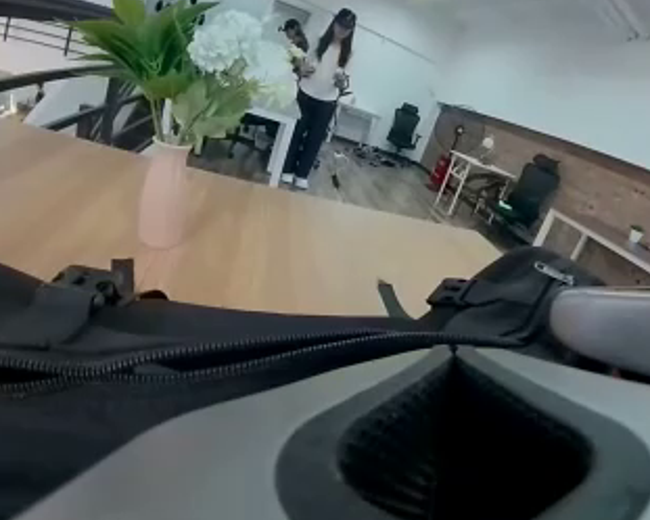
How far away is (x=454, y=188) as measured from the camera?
400.6 cm

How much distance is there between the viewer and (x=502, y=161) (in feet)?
11.652

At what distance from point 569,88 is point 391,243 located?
11.867 feet

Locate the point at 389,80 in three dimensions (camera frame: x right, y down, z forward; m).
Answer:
(0.993, -3.214, 5.032)

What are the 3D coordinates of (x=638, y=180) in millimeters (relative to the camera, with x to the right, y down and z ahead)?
(2739, -615, 1817)

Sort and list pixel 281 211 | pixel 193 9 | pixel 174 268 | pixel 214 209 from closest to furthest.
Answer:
pixel 193 9 → pixel 174 268 → pixel 214 209 → pixel 281 211

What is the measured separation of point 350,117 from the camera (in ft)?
17.608

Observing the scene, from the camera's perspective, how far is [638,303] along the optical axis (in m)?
0.067

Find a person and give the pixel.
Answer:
(331,95)

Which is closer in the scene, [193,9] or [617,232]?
[193,9]

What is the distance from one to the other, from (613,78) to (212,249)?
12.253 ft

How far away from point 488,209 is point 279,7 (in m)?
4.841

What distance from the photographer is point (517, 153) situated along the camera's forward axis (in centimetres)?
330.3

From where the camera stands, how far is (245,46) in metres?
0.278

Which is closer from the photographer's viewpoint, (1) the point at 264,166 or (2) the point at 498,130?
(1) the point at 264,166

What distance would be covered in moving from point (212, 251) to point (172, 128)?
16.1 cm

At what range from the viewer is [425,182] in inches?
187.14

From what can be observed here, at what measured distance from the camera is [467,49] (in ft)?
14.130
